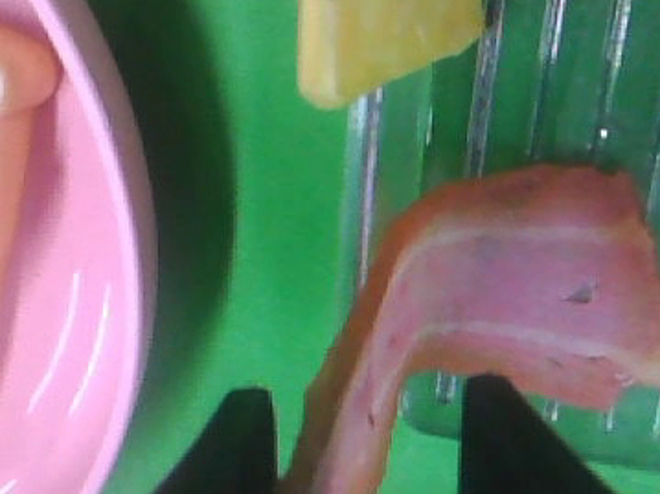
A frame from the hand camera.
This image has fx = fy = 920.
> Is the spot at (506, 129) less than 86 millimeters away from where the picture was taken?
No.
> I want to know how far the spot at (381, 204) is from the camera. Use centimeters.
Close to 18.3 centimeters.
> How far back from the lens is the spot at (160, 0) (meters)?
It's roughly 0.178 meters from the lens.
